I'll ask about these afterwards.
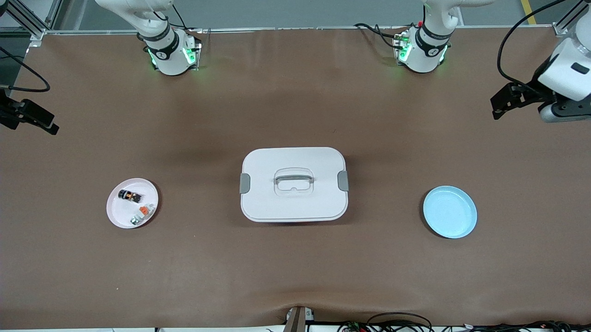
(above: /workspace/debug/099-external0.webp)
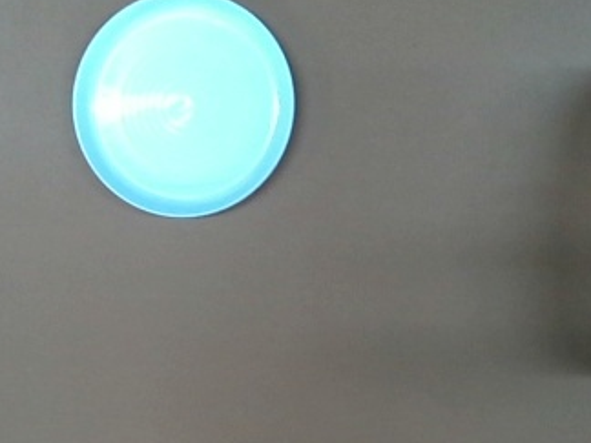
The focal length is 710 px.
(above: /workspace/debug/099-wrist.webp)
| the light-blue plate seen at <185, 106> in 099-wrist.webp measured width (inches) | 7 |
